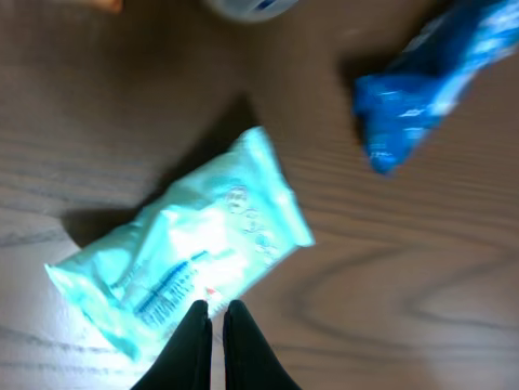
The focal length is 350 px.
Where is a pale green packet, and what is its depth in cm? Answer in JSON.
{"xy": [208, 238], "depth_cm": 17.6}
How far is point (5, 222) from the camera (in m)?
0.18
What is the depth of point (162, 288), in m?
0.17
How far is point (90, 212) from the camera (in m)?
0.19
